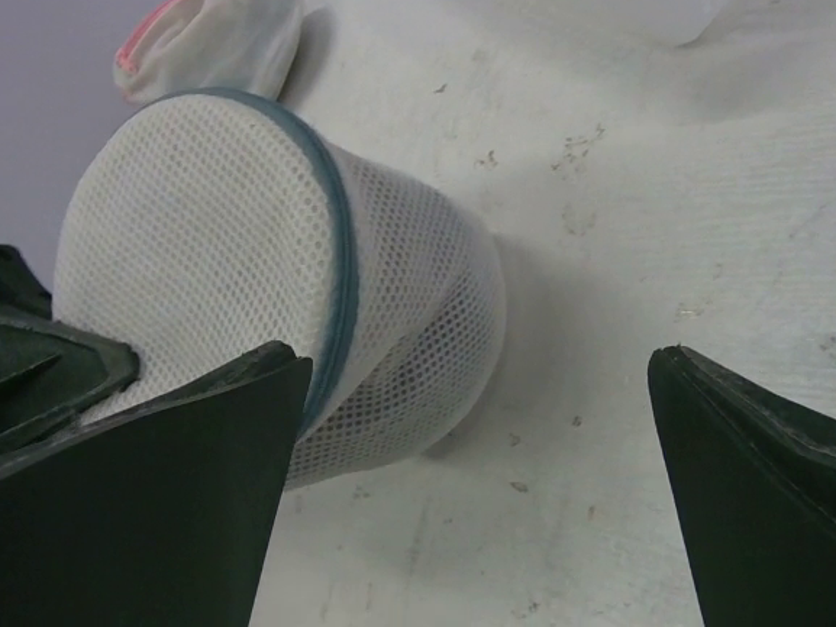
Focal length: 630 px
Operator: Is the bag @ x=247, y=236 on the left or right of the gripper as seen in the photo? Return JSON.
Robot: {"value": "left"}
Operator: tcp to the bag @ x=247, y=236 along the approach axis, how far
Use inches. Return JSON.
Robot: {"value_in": 3.2}
